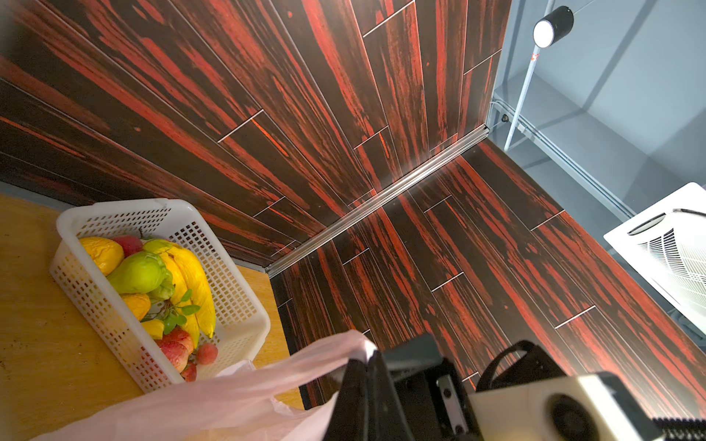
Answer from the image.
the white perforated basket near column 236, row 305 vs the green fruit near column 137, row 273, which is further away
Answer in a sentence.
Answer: From the camera's viewpoint, the farther of the white perforated basket near column 236, row 305 and the green fruit near column 137, row 273 is the white perforated basket.
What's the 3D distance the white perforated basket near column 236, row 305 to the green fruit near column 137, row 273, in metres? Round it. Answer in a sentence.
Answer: Between the white perforated basket near column 236, row 305 and the green fruit near column 137, row 273, the distance is 0.25 m.
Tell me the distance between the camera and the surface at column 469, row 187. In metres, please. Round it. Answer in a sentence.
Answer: The scene depth at the surface at column 469, row 187 is 0.84 m.
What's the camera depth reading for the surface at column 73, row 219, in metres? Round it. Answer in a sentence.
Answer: Relative to the camera, the surface at column 73, row 219 sits at a depth of 0.35 m.
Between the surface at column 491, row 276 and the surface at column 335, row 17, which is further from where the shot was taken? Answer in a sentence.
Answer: In this photo, of the surface at column 335, row 17 and the surface at column 491, row 276, the more distant one is the surface at column 491, row 276.
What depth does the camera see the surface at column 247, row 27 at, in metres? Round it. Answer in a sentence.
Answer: Measured from the camera, the surface at column 247, row 27 is 0.37 m away.
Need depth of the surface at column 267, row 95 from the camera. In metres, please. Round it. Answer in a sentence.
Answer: Measured from the camera, the surface at column 267, row 95 is 0.46 m away.
